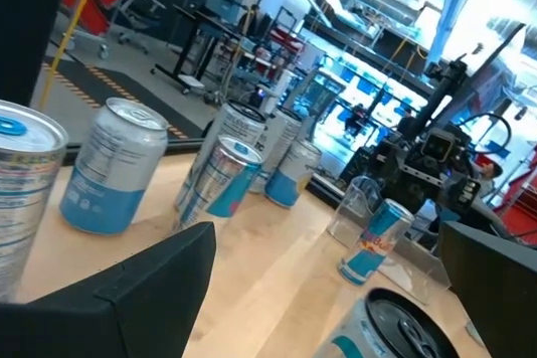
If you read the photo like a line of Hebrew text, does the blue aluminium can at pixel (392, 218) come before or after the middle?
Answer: before
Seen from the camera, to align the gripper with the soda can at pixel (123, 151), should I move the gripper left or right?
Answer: left
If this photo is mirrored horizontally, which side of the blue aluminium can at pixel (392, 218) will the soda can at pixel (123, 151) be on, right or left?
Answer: right
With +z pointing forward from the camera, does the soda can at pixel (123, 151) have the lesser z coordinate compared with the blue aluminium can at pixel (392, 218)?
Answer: yes
